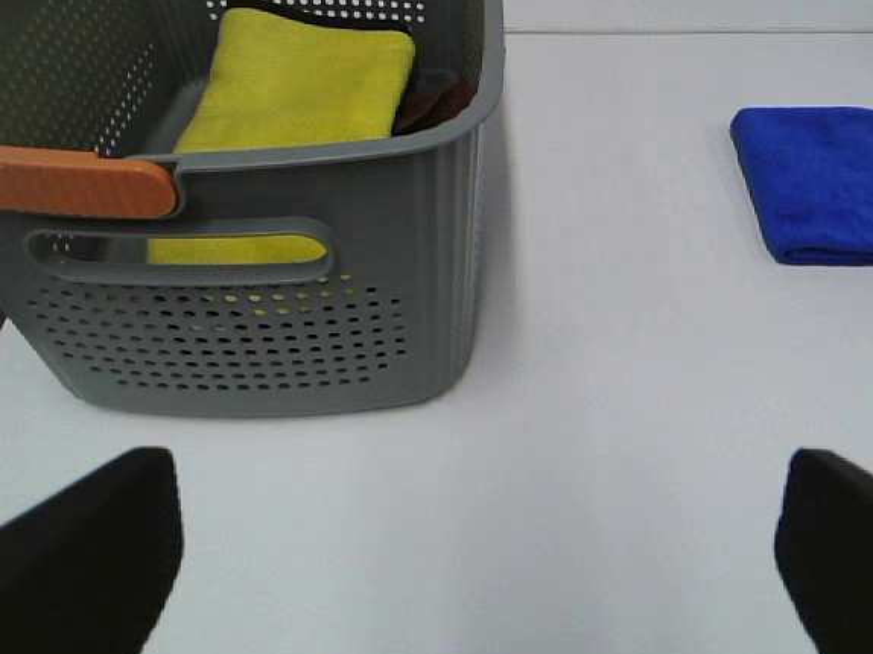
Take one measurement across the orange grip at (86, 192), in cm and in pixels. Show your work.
Real size ≈ 2.2 cm
Edges: (85, 216), (90, 152)
Size in the image = √((90 − 85)² + (216 − 152)²) = 64 px
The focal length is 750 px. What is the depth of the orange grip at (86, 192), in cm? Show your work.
Distance from the camera = focal length × real size ÷ size in the image = 750 × 2.2 ÷ 64 = 25.8 cm
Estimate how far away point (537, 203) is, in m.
0.510
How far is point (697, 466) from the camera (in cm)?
38.4
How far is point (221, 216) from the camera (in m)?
0.273
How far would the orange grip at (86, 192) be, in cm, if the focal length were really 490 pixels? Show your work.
Distance from the camera = focal length × real size ÷ size in the image = 490 × 2.2 ÷ 64 = 16.8 cm
